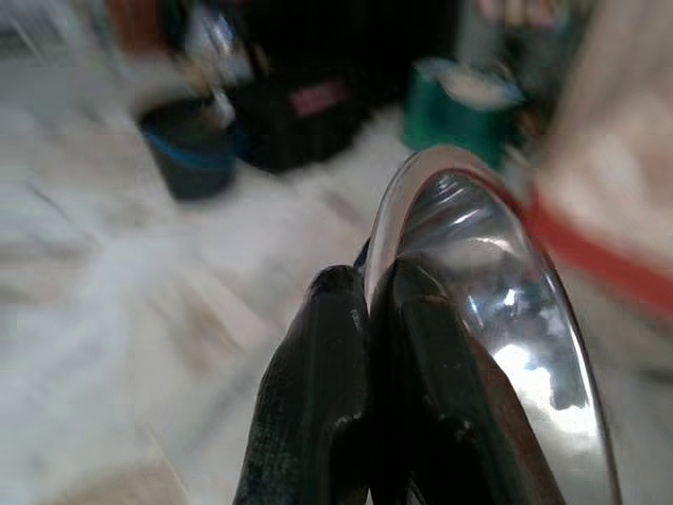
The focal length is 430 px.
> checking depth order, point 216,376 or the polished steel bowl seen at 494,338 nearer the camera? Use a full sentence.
Comparing how far point 216,376 and the polished steel bowl seen at 494,338 are from the camera, the nearer is the polished steel bowl seen at 494,338.
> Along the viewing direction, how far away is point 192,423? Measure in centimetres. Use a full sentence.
The distance from the camera to point 192,423 is 86.4 centimeters.
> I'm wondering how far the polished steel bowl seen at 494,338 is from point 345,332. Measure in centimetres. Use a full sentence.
From point 345,332 to the polished steel bowl seen at 494,338 it is 14.5 centimeters.
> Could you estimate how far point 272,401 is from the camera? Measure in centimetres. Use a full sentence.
Point 272,401 appears at a camera distance of 6.1 centimeters.
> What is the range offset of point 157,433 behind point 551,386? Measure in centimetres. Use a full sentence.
The extra depth of point 157,433 over point 551,386 is 65.7 centimeters.
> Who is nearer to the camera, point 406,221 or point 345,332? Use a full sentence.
Comparing point 406,221 with point 345,332, the nearer to the camera is point 345,332.
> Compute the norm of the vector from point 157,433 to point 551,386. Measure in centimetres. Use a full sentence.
From point 157,433 to point 551,386 it is 86.1 centimeters.
